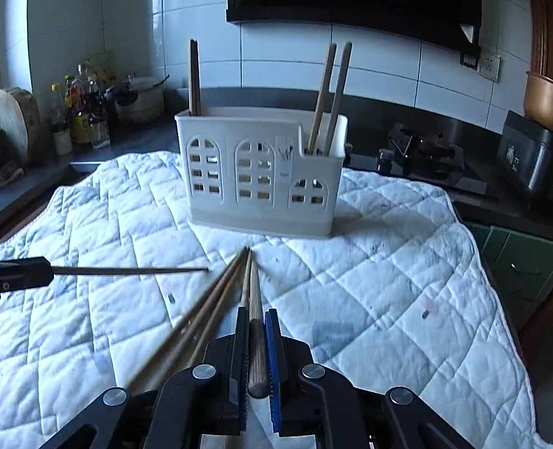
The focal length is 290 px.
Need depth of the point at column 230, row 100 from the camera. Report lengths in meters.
1.034 m.

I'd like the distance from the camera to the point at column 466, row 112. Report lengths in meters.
0.881 m.

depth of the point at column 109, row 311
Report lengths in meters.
0.237 m.

